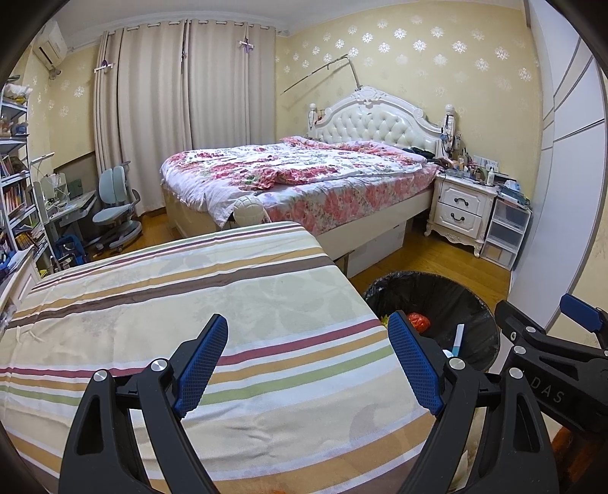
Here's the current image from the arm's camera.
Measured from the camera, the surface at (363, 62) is 191.6 centimetres away.
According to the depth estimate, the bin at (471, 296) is 38.0 centimetres from the camera.
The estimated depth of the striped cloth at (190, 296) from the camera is 28.9 centimetres.
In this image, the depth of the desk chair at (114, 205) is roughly 178.4 centimetres.
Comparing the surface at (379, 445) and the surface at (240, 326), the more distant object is the surface at (240, 326).
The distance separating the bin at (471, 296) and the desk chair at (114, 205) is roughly 281.2 centimetres.
